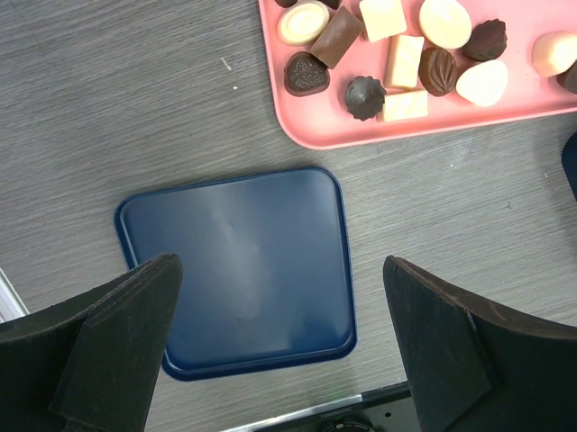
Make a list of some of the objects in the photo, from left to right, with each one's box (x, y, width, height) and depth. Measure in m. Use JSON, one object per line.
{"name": "dark blue tray", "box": [114, 168, 242, 213], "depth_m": 0.315}
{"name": "pink tray", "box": [259, 0, 318, 149], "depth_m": 0.272}
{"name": "white chocolate candy", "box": [278, 0, 52, 46], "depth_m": 0.239}
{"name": "dark chocolate candy", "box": [285, 51, 45, 45], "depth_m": 0.247}
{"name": "dark chocolate candy", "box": [310, 6, 54, 62], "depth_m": 0.238}
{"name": "dark chocolate candy", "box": [344, 76, 42, 46], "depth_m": 0.250}
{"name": "white chocolate candy", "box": [359, 0, 49, 42], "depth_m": 0.237}
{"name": "white chocolate candy", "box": [378, 90, 50, 32], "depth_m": 0.257}
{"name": "white chocolate candy", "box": [383, 35, 42, 54], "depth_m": 0.248}
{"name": "dark chocolate candy", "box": [418, 48, 40, 49], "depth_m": 0.251}
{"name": "white chocolate candy", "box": [419, 0, 53, 50], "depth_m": 0.239}
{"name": "white chocolate candy", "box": [456, 59, 52, 48], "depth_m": 0.251}
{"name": "dark chocolate candy", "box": [463, 19, 45, 43], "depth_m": 0.239}
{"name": "white chocolate candy", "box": [532, 32, 45, 45], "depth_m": 0.249}

